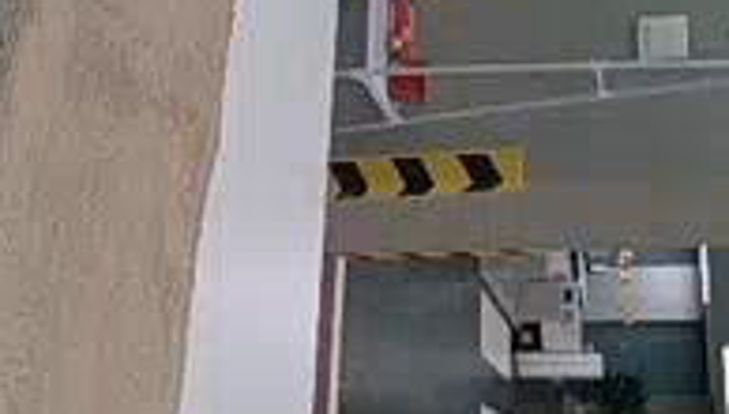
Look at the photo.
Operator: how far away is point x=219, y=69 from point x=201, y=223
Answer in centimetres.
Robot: 9.1 centimetres.
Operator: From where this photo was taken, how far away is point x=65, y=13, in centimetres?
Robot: 32.4 centimetres.
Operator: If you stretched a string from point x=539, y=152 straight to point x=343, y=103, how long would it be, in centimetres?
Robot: 56.1 centimetres.
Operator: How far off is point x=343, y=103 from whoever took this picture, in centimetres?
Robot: 234.9 centimetres.
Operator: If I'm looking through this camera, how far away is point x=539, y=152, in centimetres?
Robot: 221.6 centimetres.
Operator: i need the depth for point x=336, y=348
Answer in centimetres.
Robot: 323.6 centimetres.
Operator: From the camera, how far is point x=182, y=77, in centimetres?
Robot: 41.5 centimetres.
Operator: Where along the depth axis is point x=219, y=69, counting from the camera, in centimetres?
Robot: 46.1 centimetres.
